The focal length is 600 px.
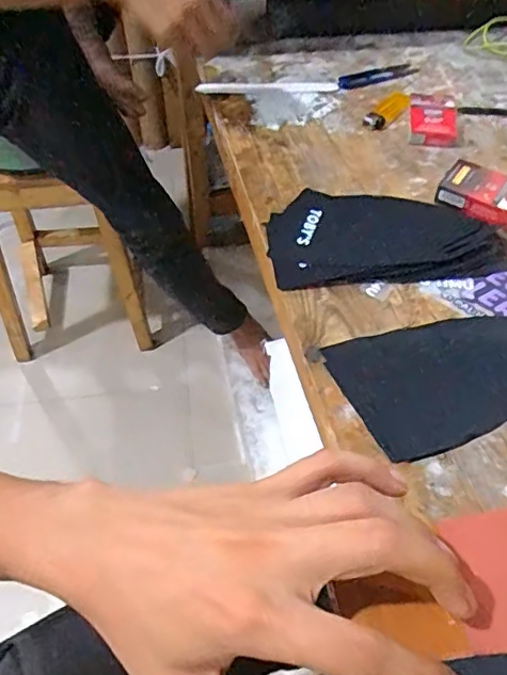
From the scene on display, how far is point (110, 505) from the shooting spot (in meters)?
0.277

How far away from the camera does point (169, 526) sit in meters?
0.259

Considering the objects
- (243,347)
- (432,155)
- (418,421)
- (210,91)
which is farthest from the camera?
(243,347)

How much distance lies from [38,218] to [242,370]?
63.4cm

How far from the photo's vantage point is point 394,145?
0.691 metres

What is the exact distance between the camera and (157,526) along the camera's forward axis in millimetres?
261

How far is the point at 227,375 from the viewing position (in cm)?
132.8

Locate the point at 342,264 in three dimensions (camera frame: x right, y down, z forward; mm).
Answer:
(83, -69, 569)

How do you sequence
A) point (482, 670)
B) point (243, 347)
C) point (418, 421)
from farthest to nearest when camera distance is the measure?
point (243, 347), point (418, 421), point (482, 670)

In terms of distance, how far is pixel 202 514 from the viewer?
0.266 meters

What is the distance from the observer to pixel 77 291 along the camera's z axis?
1.537 metres

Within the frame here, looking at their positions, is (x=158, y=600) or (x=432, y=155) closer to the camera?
(x=158, y=600)

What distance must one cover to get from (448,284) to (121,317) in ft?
3.452

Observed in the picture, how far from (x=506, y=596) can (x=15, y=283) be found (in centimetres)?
139.7

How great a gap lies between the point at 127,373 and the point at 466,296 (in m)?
0.998

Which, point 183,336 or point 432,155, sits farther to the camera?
point 183,336

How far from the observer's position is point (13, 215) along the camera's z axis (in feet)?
4.699

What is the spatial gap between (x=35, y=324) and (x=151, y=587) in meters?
1.313

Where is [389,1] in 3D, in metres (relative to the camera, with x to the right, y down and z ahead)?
(0.183, -0.457, 0.808)

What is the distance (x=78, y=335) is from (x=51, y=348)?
0.229 ft

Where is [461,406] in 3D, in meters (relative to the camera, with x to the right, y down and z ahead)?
(0.163, 0.054, 0.476)

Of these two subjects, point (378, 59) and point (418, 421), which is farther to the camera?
point (378, 59)

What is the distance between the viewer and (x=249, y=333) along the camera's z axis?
1.310 m
